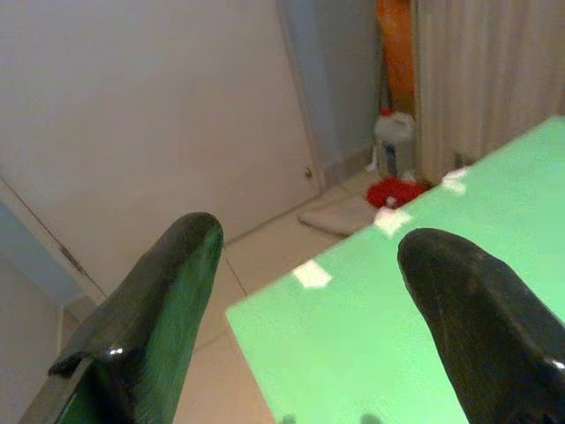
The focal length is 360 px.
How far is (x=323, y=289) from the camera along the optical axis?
41.7cm

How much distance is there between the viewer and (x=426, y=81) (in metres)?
0.93

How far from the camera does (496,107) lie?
80.6 cm

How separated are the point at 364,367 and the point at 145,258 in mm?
308

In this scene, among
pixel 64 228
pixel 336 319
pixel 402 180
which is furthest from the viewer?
pixel 402 180

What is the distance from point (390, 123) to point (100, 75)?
84.1 centimetres

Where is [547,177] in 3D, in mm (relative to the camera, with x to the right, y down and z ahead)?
(353, -48, 466)

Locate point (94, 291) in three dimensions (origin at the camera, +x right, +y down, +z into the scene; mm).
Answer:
(-595, 246, 1113)

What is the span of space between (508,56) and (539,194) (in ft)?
1.48

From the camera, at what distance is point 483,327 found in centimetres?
6.6

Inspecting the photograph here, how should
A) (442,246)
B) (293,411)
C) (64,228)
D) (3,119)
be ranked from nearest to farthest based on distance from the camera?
(442,246)
(293,411)
(3,119)
(64,228)

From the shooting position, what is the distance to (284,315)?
40.2 cm

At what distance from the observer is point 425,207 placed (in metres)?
0.48

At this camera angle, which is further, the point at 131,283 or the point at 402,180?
the point at 402,180

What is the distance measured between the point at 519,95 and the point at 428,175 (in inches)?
13.91

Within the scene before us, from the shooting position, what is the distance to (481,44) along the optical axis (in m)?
0.78

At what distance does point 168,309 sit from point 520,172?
1.820 feet

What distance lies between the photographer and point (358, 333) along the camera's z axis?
0.36m

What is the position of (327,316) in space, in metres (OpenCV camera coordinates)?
(0.047, 0.112, 0.385)

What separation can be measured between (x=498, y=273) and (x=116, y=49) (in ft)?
3.22

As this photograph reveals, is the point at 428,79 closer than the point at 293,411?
No

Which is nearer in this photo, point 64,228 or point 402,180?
point 64,228

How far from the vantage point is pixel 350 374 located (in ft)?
1.08
